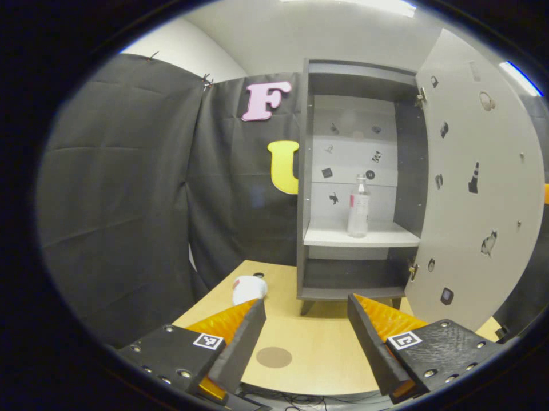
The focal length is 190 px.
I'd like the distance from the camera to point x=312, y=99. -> Around 0.537 m.
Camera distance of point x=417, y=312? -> The depth is 0.301 m.
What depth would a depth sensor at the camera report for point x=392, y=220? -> About 0.639 m.
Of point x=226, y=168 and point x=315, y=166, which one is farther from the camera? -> Point x=226, y=168, it's more distant.
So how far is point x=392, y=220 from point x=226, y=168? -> Somewhere around 0.893 m.
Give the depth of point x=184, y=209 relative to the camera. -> The camera is 0.997 m from point x=184, y=209.
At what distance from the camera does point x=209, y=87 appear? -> Close to 0.965 m.
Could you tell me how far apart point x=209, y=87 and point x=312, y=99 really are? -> They're about 0.896 m apart.
